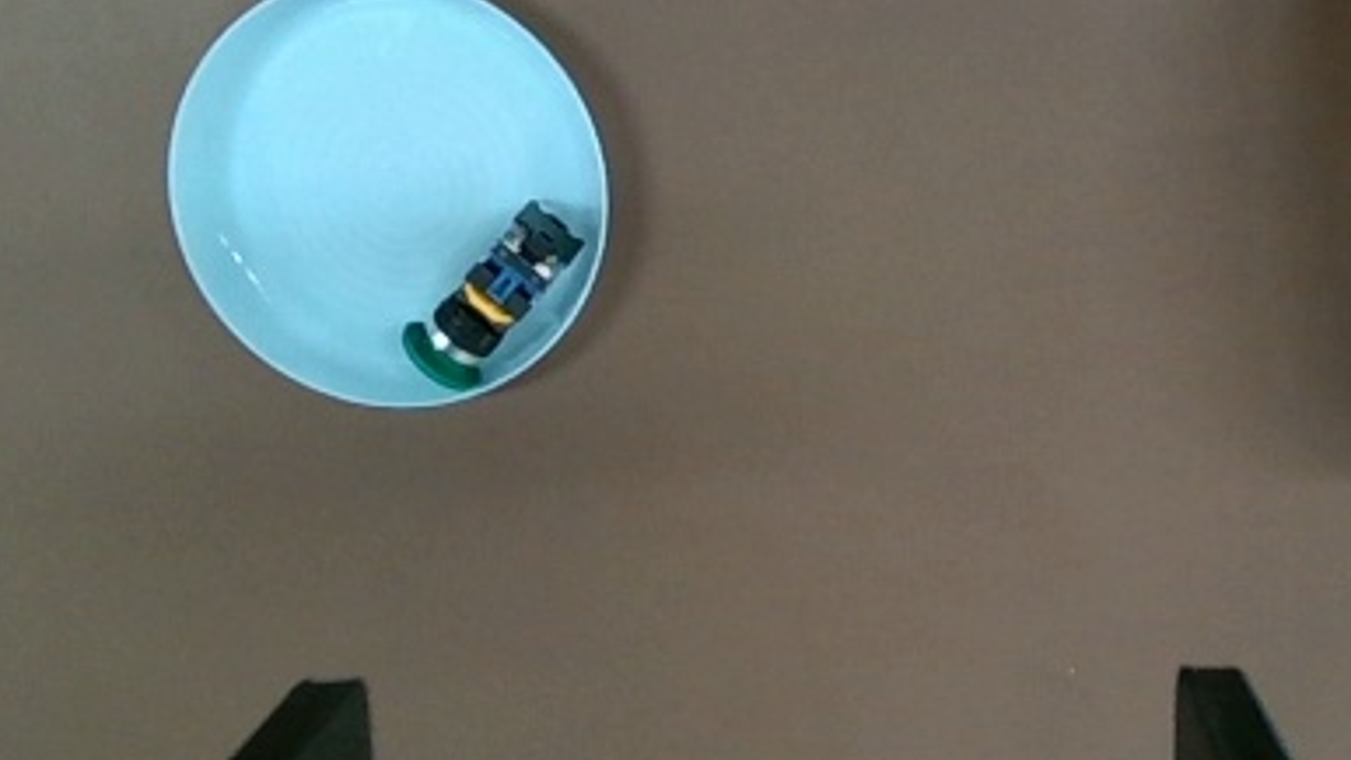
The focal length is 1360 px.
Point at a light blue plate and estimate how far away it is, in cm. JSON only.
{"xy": [372, 124], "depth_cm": 57.1}
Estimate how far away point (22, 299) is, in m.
0.59
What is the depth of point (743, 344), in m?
0.58
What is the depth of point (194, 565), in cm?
61.3
